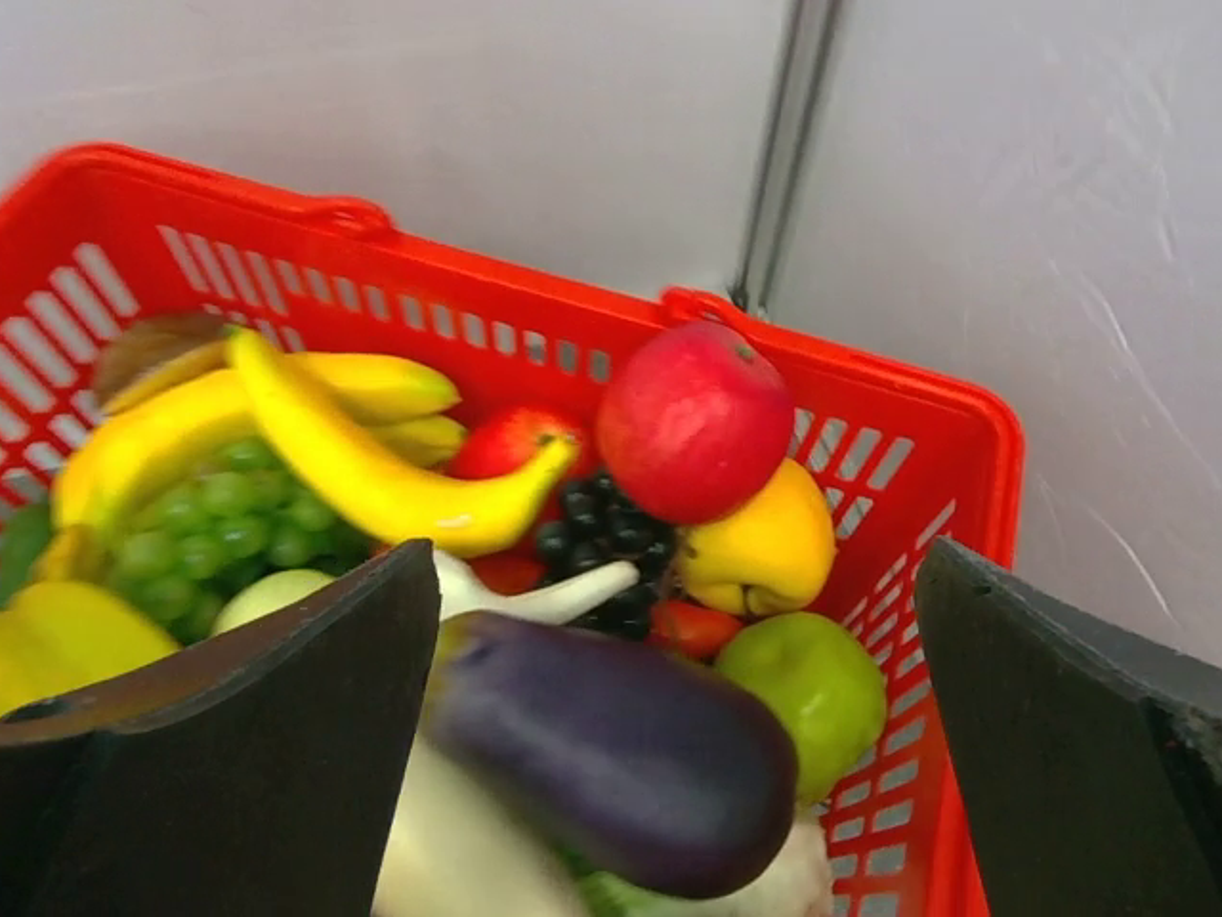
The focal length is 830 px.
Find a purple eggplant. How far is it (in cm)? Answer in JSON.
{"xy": [625, 746], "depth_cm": 25.3}
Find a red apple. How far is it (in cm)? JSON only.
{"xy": [697, 409], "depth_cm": 29.7}
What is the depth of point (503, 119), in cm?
49.7
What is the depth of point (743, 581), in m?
0.36
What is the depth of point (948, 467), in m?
0.36
